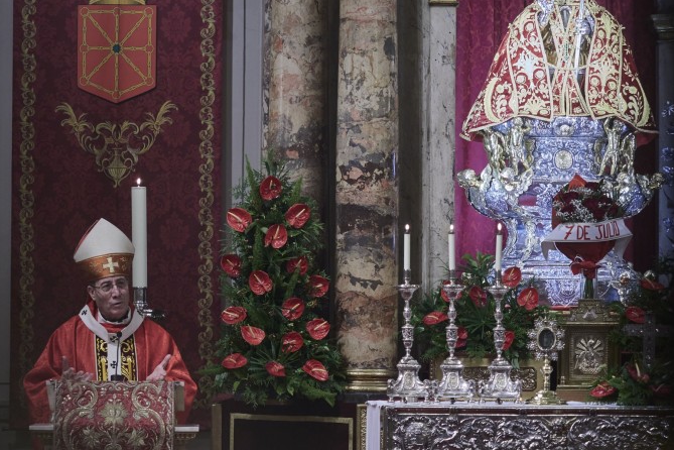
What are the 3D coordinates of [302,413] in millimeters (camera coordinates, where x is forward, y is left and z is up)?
(12689, 178, -975)

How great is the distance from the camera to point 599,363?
40.2ft

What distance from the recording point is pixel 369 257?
43.3 feet

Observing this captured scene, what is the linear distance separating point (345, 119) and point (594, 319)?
1.95 metres

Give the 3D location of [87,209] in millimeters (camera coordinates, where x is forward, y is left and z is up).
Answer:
(16434, 1683, 105)

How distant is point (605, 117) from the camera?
14.4m

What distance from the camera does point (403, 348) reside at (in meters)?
13.6

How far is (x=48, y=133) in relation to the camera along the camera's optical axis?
1642cm

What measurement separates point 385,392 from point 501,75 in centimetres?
257

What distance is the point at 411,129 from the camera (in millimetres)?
14580

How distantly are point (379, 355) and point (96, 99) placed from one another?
413cm

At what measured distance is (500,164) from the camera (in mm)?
14555

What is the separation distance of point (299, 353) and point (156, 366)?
934mm

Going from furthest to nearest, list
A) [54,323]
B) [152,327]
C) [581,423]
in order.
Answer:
[54,323], [152,327], [581,423]

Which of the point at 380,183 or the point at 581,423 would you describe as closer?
the point at 581,423

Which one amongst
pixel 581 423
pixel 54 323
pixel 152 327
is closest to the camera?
pixel 581 423

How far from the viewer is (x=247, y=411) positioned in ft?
41.8

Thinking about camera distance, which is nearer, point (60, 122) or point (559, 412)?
point (559, 412)

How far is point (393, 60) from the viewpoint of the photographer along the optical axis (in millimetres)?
13456

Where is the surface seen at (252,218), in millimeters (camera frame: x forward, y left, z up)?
(12658, 438, 34)

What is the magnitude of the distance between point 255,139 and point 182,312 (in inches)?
49.5

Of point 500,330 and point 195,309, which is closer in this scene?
point 500,330

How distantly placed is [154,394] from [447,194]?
15.8 feet
